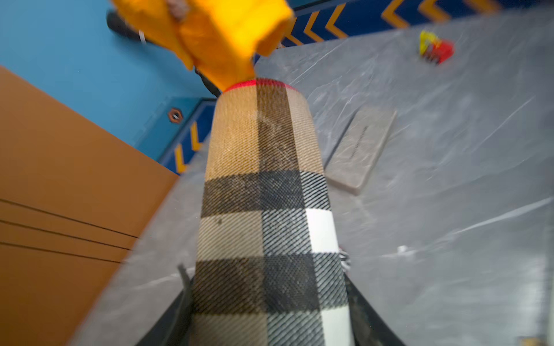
**Question:** Can you tell how far the case at (x=263, y=195) is from the camera? Answer in cm.
**Answer:** Looks like 7.2 centimetres.

**Question:** Can you tell how far the flat grey slab at (x=362, y=146) is from the camera? Answer in cm.
**Answer:** Looks like 36.6 centimetres.

**Question:** Can you tell how far point (x=338, y=329) is from the camera? Answer in cm.
**Answer:** Looks like 6.2 centimetres.

**Question:** Can you tell how far point (x=457, y=85) is from the camera? Answer in cm.
**Answer:** Looks like 34.0 centimetres.

**Question:** Can you tell how far point (x=125, y=234) is from the camera? Answer in cm.
**Answer:** Looks like 53.4 centimetres.

**Question:** Can you tell how far point (x=138, y=224) is from the camera? Answer in cm.
**Answer:** Looks like 55.2 centimetres.

**Question:** Depth reading at point (x=127, y=219)? Answer in cm.
**Answer:** Depth: 53.1 centimetres.

